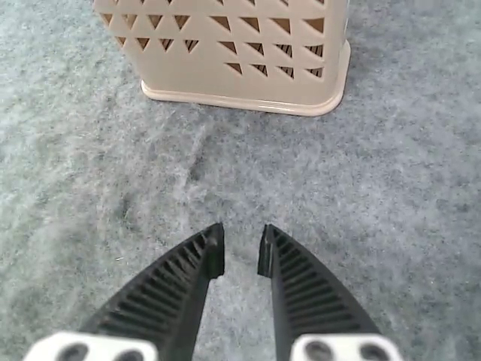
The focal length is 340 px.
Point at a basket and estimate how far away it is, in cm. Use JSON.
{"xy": [225, 53], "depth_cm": 19.0}
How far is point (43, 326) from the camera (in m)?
0.18
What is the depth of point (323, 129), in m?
0.21
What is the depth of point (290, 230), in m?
0.18
